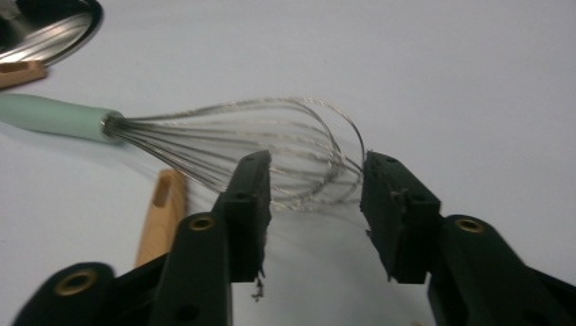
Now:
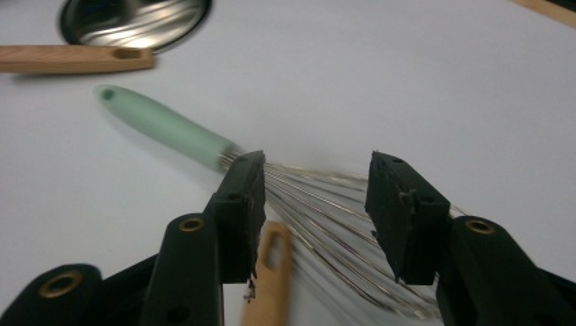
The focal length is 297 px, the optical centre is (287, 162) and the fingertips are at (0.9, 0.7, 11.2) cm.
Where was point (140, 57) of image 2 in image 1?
[27, 68]
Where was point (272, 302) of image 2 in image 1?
[161, 231]
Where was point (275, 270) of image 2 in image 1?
[165, 207]
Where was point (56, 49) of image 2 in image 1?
out of view
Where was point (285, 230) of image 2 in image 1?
[178, 175]
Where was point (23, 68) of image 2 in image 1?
out of view
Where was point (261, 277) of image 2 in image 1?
[151, 214]
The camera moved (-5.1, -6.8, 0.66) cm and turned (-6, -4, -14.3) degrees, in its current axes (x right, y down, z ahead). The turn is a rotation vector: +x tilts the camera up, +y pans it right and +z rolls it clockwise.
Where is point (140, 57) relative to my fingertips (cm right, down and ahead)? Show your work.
Match in image 1: (27, 68)
Lens distortion: small
With the camera's turn undone = (27, 68) rotated by (6, 4, 14.3) degrees = (84, -21)
Parallax in y = -21 - 57 = -78 px
Pixels from centre = -21 - 162 = -183 px
Depth = (focal length · move down - pixels from centre · move ahead) / parallax = (297 · (-6.8) - (-183) · 0.66) / (-78) = (-2019.6 - (-120.78)) / (-78) = -1898.82 / (-78) = 24.3 cm
Right of the camera = (x - centre x) · depth / focal length = (140 - 287) · 24.3 / 297 = -12.0 cm
Down from the camera = (y - centre y) · depth / focal length = (57 - 162) · 24.3 / 297 = -8.6 cm
Offset = (right, down, depth) - fingertips = (-12.0, -8.6, 24.3) - (0.9, 0.7, 11.2) = (-12.9, -9.3, 13.1) cm
Between the fingers? no
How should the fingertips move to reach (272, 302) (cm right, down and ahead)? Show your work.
Match in image 1: (161, 231)
Lens distortion: small
With the camera's turn undone = (161, 231) rotated by (6, 4, 14.3) degrees = (177, 169)
Parallax in y = 169 - 302 = -133 px
Pixels from centre = 169 - 162 = 7 px
Depth = (focal length · move down - pixels from centre · move ahead) / parallax = (297 · (-6.8) - 7 · 0.66) / (-133) = (-2019.6 - 4.62) / (-133) = -2024.22 / (-133) = 15.2 cm
Right of the camera = (x - centre x) · depth / focal length = (272 - 287) · 15.2 / 297 = -0.8 cm
Down from the camera = (y - centre y) · depth / focal length = (302 - 162) · 15.2 / 297 = 7.2 cm
Offset = (right, down, depth) - fingertips = (-0.8, 7.2, 15.2) - (0.9, 0.7, 11.2) = (-1.7, 6.5, 4.0) cm
Between the fingers? no
